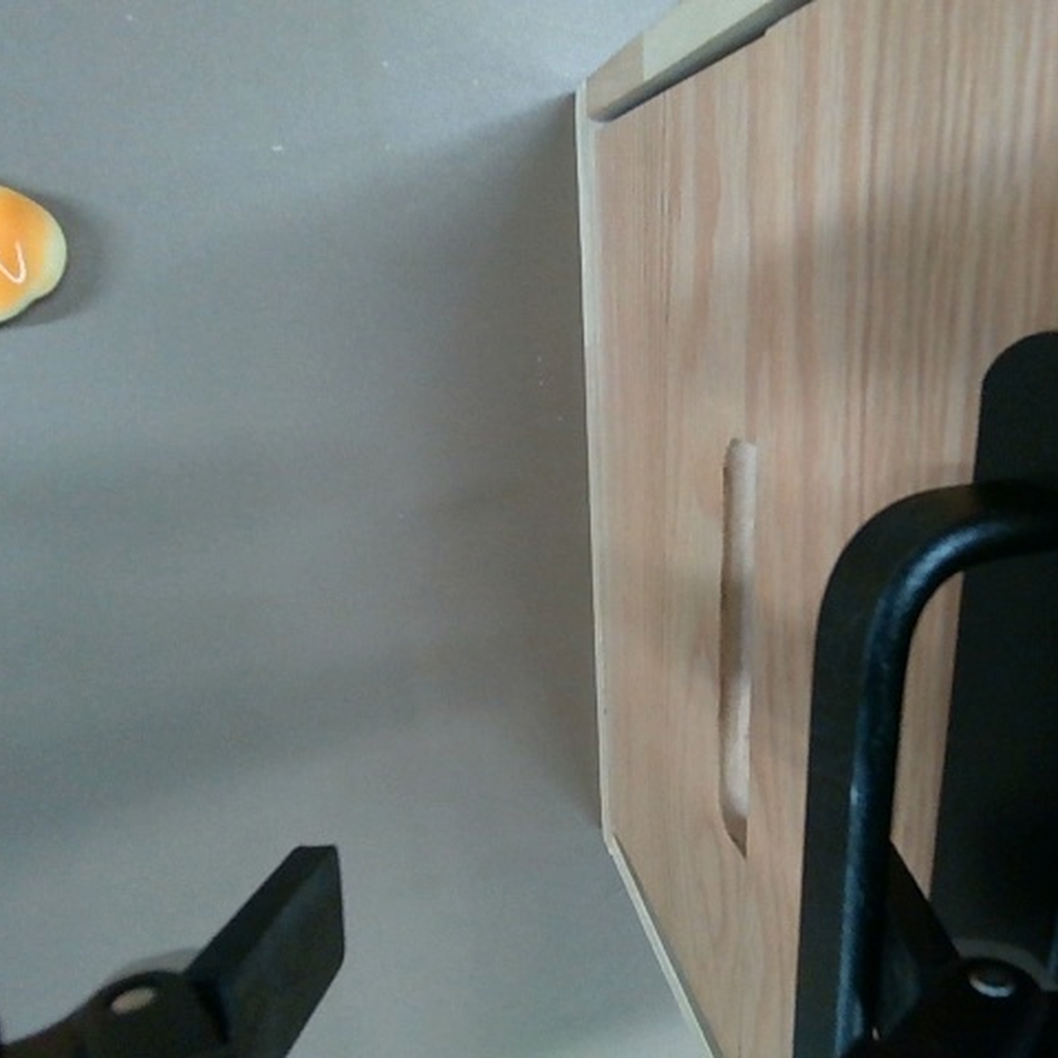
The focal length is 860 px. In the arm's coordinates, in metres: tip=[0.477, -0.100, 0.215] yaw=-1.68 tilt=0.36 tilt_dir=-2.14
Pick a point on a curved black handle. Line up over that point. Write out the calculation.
Curved black handle: at (860, 730)
Spot straight below the gripper: (455, 516)
Offset right in the image: about 0.027 m
Offset up in the image: about 0.040 m (measured in the arm's xy plane; from this camera angle, the point appears below the landing spot)
Image right, in the arm's axes = (cos(yaw), sin(yaw)) = (cos(-1.68), sin(-1.68)) = (-0.109, -0.994)
Image up, in the arm's axes = (-sin(yaw), cos(yaw)) = (0.994, -0.109)
Move = offset right * image right + offset up * image up = 0.027 * (-0.109, -0.994) + 0.040 * (0.994, -0.109) = (0.037, -0.031) m
New position = tip + move = (0.477, -0.100) + (0.037, -0.031) = (0.514, -0.131) m
Distance to move = sqrt(0.037^2 + (-0.031)^2) = 0.048 m
Lined up to begin with (within 0.02 m)? 0.048 >= 0.02, so no
